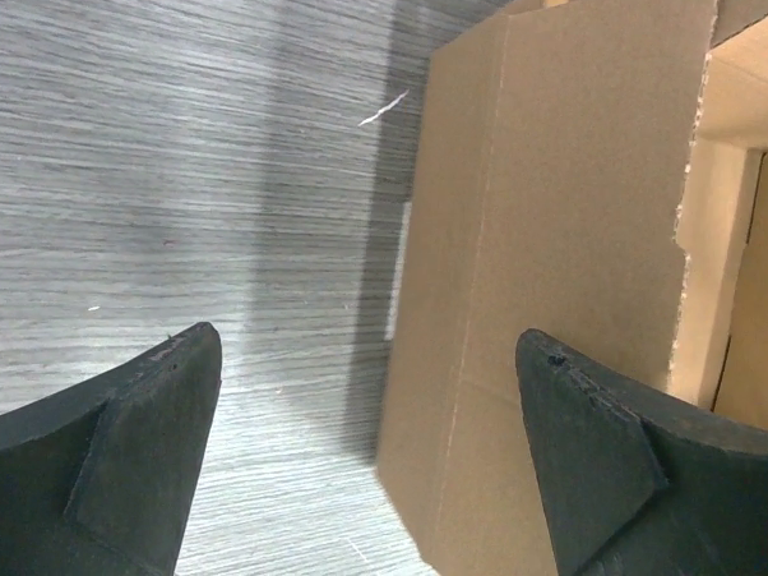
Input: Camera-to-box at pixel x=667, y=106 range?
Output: 0.130 meters
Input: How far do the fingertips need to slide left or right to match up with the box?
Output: right by 0.072 meters
